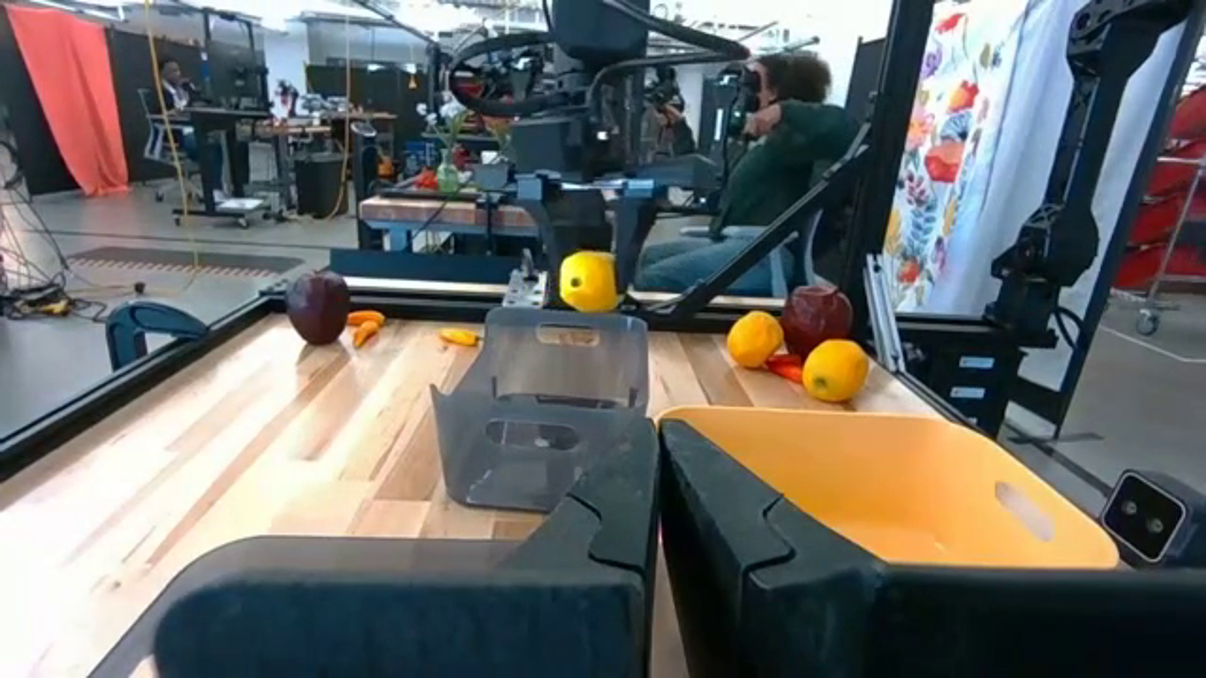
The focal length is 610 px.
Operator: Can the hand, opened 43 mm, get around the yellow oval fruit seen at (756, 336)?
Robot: No
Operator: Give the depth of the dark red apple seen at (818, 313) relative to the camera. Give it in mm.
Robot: 668 mm
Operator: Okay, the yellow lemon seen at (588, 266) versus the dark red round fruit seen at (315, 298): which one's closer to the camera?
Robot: The yellow lemon
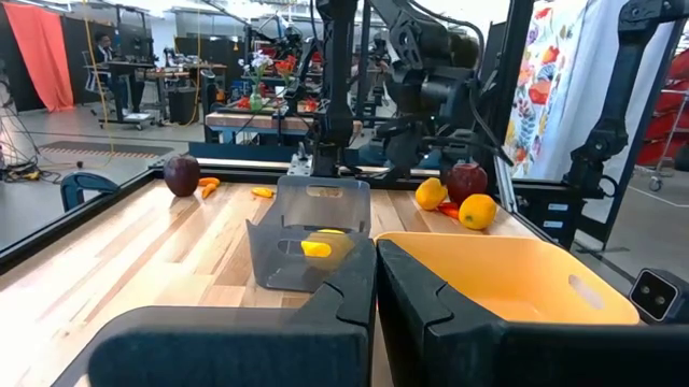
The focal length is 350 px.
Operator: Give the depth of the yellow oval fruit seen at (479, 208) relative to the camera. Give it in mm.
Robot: 593 mm
